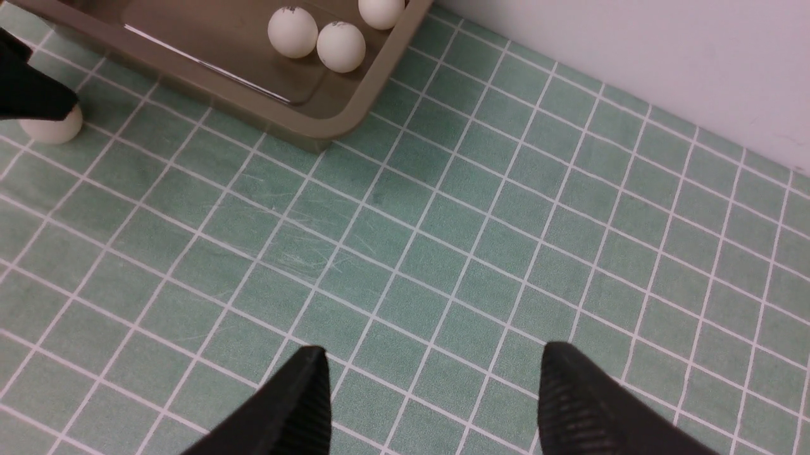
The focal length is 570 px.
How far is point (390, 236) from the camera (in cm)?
44.7
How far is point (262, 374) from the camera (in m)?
0.397
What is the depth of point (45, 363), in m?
0.380
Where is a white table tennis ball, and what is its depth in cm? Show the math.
Pixel: (291, 26)
Endpoints: (267, 32), (317, 32)
Apparent span = 317 - 267 = 50 px
Actual span: about 3.9 cm
Depth = focal length * actual span / apparent span = 570 * 3.9 / 50 = 44.5 cm
